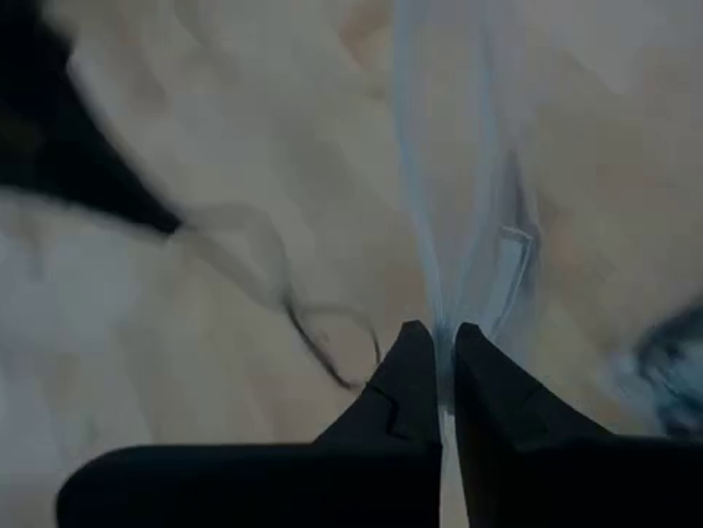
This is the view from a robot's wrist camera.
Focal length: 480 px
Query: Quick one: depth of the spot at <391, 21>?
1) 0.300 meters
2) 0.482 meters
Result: 1
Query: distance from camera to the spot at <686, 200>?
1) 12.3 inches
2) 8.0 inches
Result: 2
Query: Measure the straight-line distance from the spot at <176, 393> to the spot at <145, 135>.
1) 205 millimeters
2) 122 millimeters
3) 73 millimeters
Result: 1
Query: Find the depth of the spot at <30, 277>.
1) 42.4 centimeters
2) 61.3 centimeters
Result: 1
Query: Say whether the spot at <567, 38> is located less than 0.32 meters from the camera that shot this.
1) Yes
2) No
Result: 1
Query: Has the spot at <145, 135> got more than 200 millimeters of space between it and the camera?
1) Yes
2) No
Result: 1
